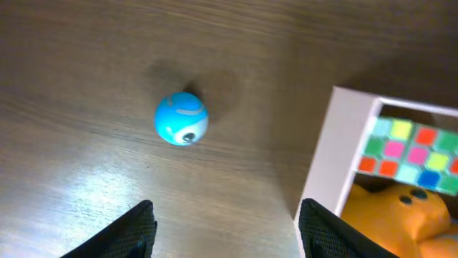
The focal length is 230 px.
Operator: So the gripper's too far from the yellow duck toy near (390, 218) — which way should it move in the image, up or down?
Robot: down
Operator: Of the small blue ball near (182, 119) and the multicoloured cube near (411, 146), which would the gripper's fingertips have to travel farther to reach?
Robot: the multicoloured cube
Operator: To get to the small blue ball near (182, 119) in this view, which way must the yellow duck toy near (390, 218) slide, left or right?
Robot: left
